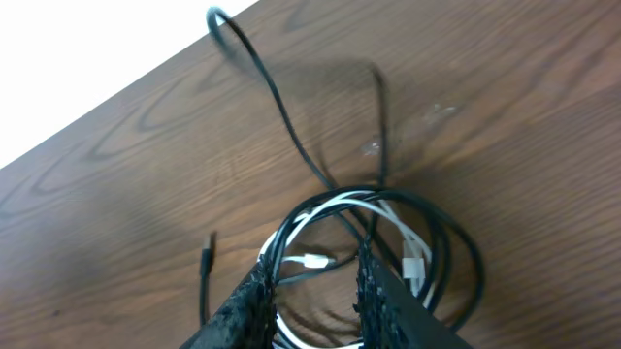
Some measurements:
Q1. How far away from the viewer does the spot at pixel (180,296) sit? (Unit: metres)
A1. 0.284

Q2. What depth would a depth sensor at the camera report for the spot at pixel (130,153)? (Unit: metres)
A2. 0.405

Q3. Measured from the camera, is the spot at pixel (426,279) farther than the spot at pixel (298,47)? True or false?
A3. False

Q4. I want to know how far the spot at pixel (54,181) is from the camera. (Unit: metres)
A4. 0.448

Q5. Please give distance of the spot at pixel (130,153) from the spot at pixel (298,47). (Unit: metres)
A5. 0.252

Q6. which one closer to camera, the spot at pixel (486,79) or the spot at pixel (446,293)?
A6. spot at pixel (446,293)

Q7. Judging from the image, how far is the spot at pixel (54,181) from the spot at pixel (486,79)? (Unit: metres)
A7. 0.553

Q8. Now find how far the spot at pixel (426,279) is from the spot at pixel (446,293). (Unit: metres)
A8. 0.016

